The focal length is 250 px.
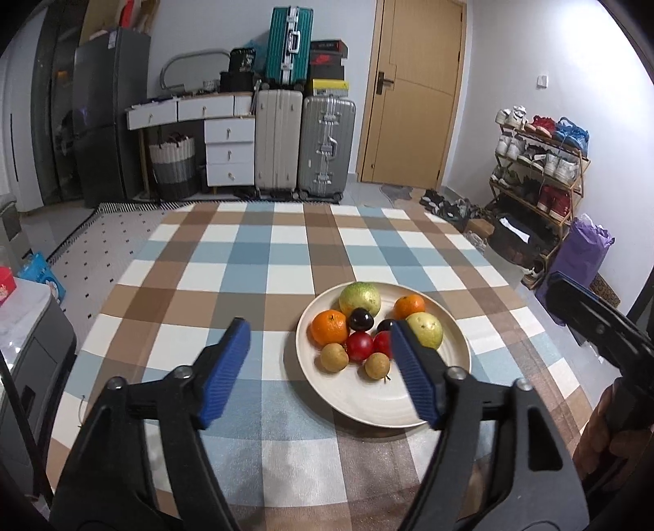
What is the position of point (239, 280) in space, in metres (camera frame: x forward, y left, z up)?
(0.347, 0.115, -0.034)

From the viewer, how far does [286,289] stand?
1.125ft

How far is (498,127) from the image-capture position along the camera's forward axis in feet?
5.060

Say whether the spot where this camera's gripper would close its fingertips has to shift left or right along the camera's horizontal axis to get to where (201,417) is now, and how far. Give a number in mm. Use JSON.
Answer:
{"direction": "left", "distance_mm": 34}

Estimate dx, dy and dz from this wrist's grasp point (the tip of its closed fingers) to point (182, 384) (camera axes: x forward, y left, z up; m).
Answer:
(-0.067, 0.043, -0.006)

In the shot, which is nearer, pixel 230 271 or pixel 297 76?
pixel 230 271

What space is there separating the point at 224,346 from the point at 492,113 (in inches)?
99.72

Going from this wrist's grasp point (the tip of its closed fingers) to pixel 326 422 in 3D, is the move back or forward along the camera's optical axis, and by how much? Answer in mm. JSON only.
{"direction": "forward", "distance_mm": 64}

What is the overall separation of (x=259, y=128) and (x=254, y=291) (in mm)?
1476

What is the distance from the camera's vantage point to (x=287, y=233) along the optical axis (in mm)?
472

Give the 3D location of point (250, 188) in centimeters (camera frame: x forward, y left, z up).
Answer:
(173.4, 50.0, 49.4)

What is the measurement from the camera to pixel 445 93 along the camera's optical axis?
1870 millimetres

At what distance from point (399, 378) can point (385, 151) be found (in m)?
2.320

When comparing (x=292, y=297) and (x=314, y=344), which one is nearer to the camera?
(x=314, y=344)

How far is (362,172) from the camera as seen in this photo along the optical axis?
7.522 ft

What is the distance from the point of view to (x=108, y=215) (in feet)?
4.523

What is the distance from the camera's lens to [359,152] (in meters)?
2.169

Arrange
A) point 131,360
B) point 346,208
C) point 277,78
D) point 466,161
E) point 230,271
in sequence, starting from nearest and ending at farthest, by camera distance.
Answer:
point 131,360 → point 230,271 → point 346,208 → point 277,78 → point 466,161

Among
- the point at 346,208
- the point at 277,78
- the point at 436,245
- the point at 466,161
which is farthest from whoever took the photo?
the point at 466,161

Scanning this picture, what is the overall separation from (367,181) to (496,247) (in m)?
1.658

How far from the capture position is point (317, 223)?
518 mm

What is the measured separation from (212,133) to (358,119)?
1.252 m

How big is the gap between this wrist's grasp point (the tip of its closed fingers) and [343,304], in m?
0.158

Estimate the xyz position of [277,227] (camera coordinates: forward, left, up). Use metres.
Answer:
(0.488, 0.083, 0.057)

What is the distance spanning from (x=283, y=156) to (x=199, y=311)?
1521mm

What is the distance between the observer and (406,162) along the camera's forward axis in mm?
2277

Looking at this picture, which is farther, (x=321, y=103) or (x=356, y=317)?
(x=321, y=103)
